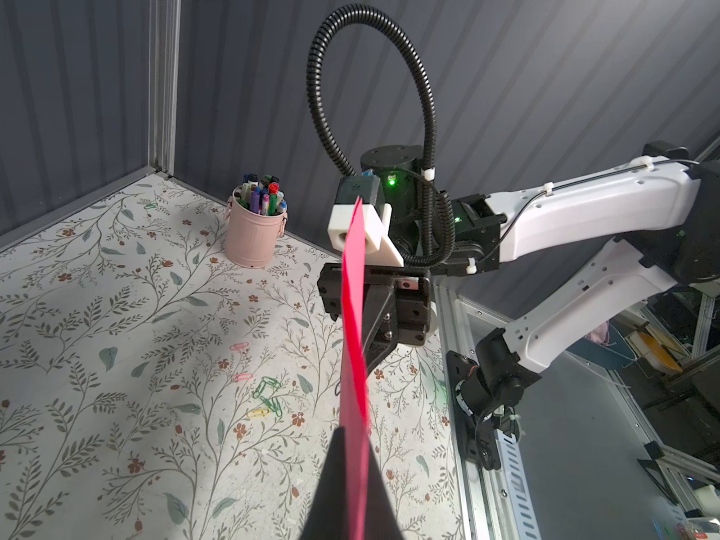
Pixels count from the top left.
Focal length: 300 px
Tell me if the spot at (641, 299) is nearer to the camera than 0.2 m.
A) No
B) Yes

A)

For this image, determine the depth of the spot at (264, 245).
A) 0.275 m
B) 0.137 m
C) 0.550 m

C)

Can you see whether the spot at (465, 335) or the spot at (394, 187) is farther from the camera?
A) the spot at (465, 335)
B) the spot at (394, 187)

A)

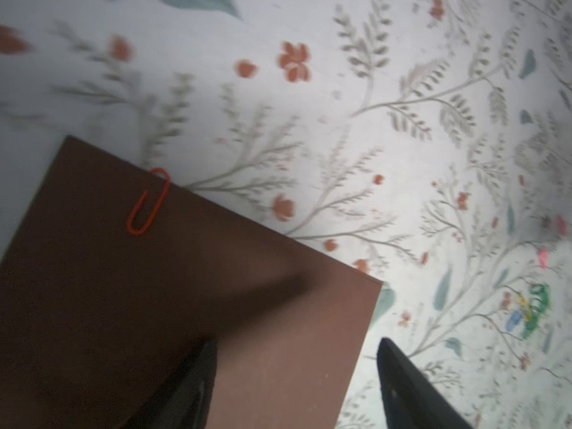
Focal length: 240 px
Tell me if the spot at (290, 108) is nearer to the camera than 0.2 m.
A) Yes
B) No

A)

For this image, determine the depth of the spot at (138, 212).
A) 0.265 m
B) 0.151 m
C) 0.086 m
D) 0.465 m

C)

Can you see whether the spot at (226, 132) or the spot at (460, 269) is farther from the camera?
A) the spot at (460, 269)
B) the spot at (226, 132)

A)

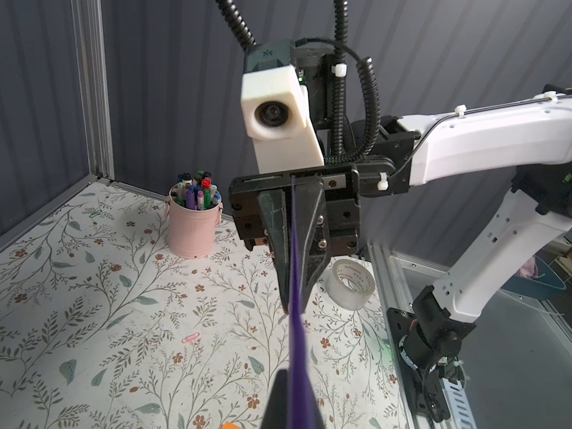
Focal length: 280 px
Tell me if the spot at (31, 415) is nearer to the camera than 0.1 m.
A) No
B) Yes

A)

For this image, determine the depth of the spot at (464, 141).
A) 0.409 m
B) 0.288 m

B)

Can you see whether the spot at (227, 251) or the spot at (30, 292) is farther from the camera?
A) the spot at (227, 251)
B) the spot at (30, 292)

A)

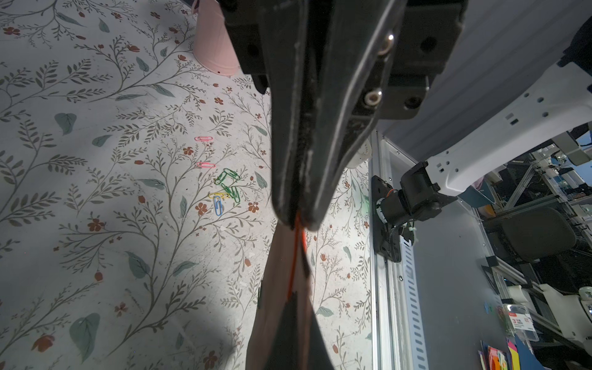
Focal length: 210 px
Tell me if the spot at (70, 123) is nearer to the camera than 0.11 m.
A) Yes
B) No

B)

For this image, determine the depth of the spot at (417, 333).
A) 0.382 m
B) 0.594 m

A)

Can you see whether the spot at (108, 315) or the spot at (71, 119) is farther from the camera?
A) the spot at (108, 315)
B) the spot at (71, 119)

B)

